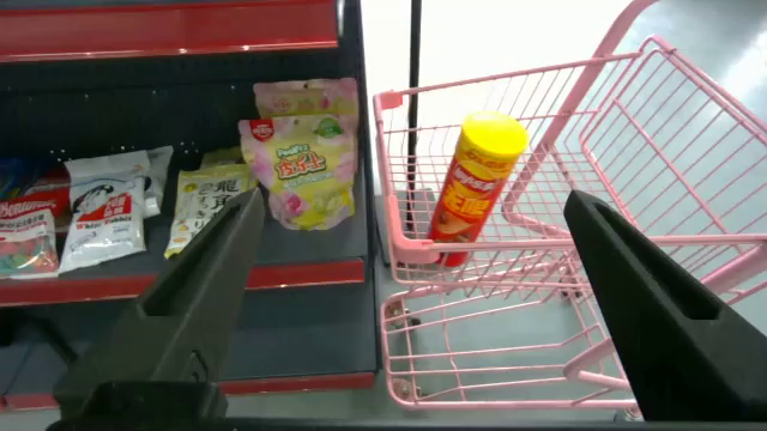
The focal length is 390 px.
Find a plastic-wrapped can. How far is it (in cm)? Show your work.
Position in the image: (491, 145)
Endpoints: (448, 171), (501, 188)
Apparent size = √((501 - 448)² + (188 - 171)²) = 56 px
Real size ≈ 5.8 cm
Depth = focal length × real size / apparent size = 390 × 5.8 / 56 = 40.4 cm
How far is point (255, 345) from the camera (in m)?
0.967
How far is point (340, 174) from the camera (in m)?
0.634
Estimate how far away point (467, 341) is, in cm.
109.3
